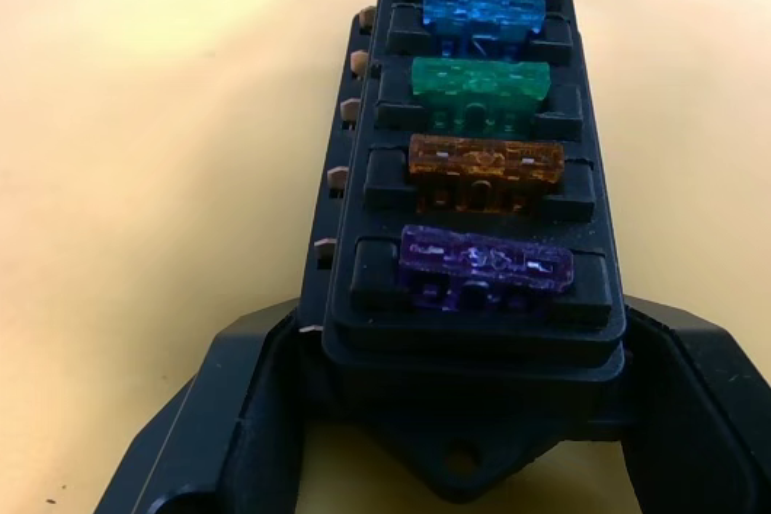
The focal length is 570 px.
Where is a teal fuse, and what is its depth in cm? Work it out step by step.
Position in the image: (474, 96)
Opposite edges: (414, 94), (541, 100)
Apparent span = √((541 - 414)² + (100 - 94)²) = 127 px
Real span ≈ 2.1 cm
Depth = focal length × real span / apparent span = 570 × 2.1 / 127 = 9.4 cm
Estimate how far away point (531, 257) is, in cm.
7.0
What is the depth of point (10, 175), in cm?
11.8
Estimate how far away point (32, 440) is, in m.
0.088
